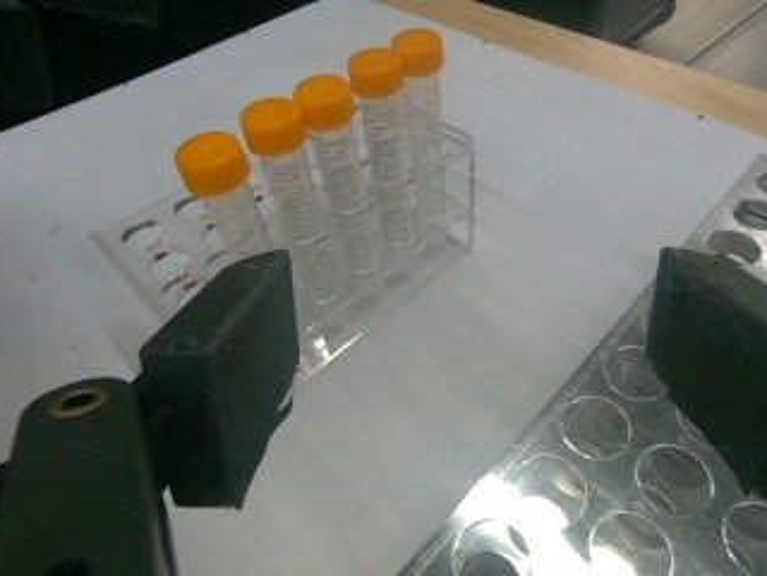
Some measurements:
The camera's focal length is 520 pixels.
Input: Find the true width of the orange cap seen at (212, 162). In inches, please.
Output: Around 0.7 in across.
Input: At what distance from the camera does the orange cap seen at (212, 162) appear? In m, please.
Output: The orange cap seen at (212, 162) sits about 0.161 m away.
